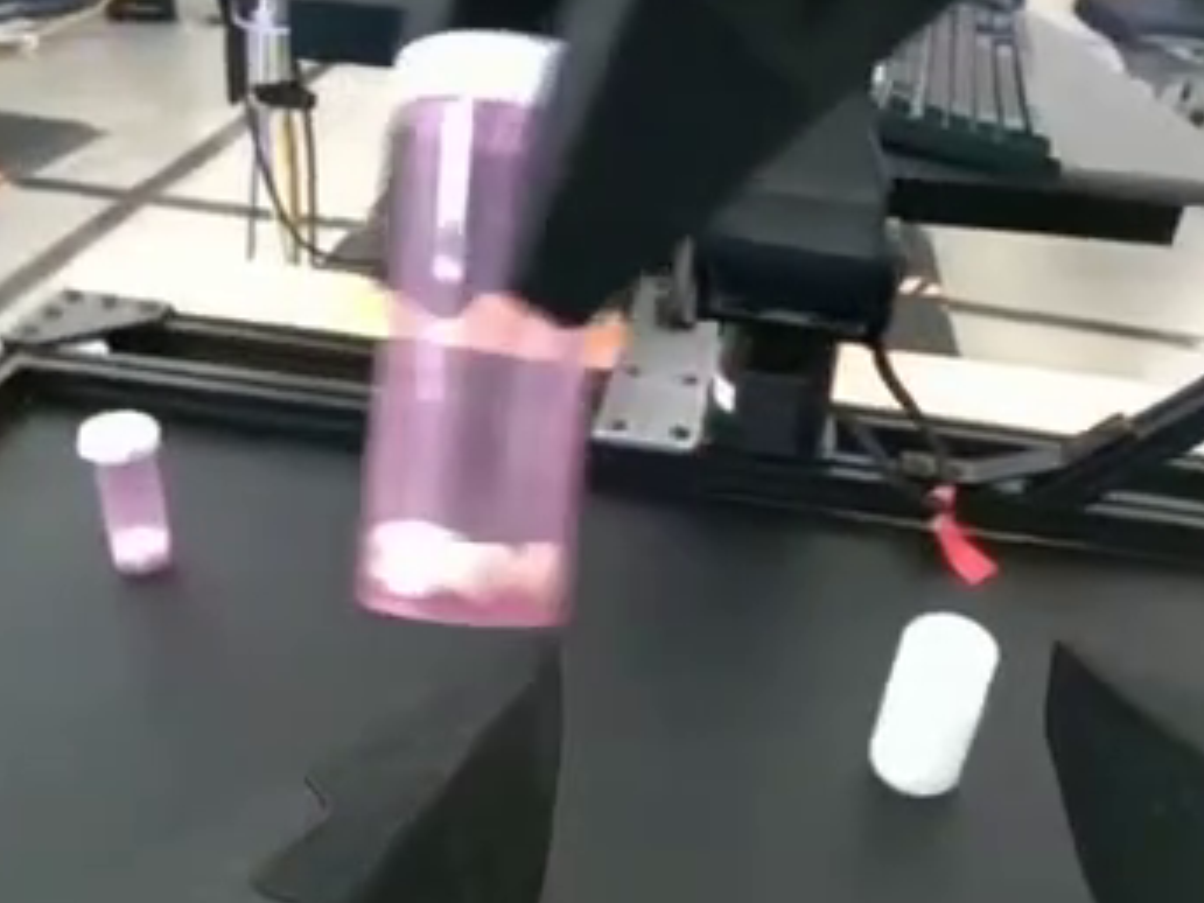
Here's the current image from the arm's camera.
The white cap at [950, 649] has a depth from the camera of 377 mm.
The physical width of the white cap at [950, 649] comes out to 32 mm.
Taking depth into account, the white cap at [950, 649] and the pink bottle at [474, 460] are 281 mm apart.
